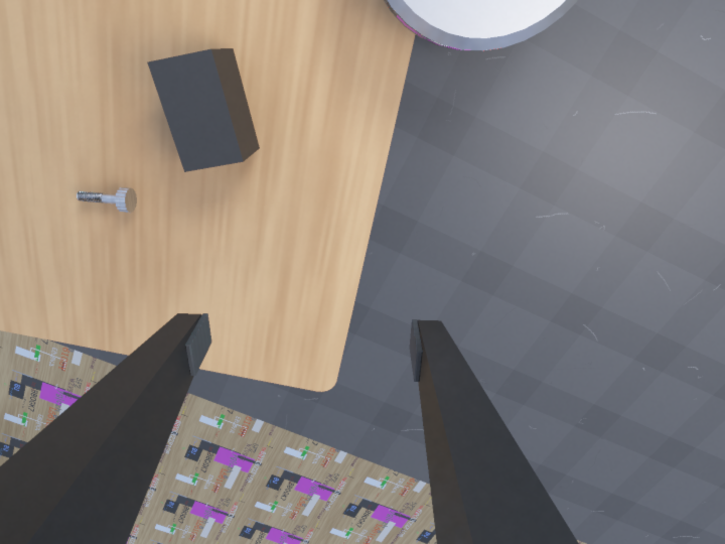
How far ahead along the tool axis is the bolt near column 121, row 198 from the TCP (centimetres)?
about 8.9 cm
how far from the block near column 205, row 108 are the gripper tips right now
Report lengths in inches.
about 4.0 in
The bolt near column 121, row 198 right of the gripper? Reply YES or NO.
NO
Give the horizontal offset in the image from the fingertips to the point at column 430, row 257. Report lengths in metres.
right 0.051 m
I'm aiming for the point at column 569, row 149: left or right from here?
right
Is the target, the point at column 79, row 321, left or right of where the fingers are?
left
